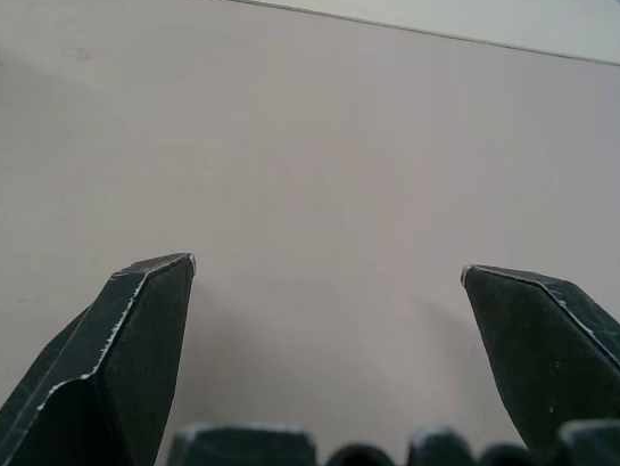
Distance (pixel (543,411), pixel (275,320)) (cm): 6.6
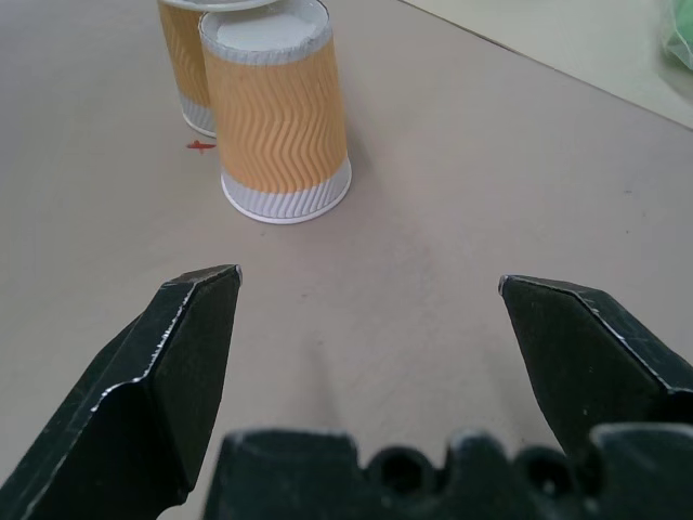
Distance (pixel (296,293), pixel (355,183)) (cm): 8.0
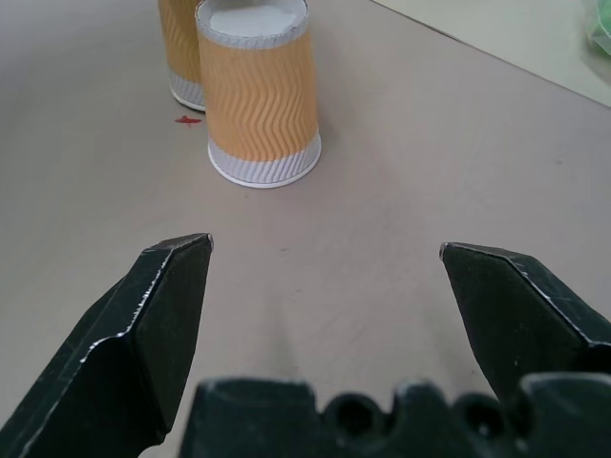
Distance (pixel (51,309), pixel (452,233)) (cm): 21.8
